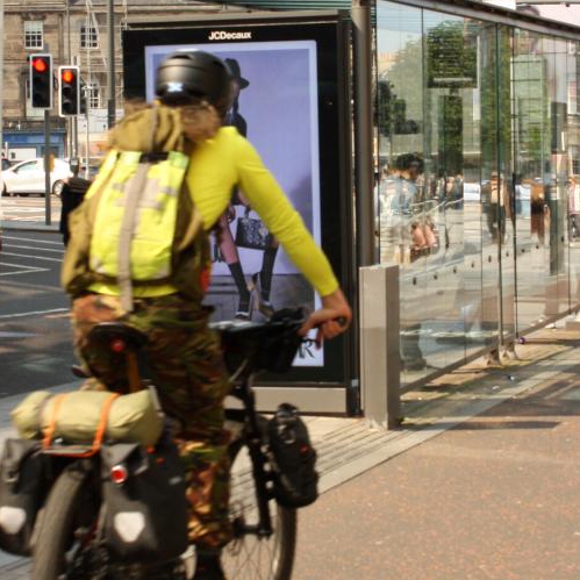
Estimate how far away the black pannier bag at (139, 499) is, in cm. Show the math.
Edge pixels: (166, 435), (165, 562)
Physical span ≈ 31.9 cm
Span in the image = √((166 - 165)² + (562 - 435)²) = 127 px
Focal length ≈ 1770 px
Depth = focal length · physical span / span in the image = 1770 · 31.9 / 127 = 444.6 cm
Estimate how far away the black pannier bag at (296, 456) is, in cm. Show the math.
Edge pixels: (283, 404), (304, 507)
Physical span ≈ 31.5 cm
Span in the image = √((304 - 283)² + (507 - 404)²) = 105 px
Depth = focal length · physical span / span in the image = 1770 · 31.5 / 105 = 531.0 cm
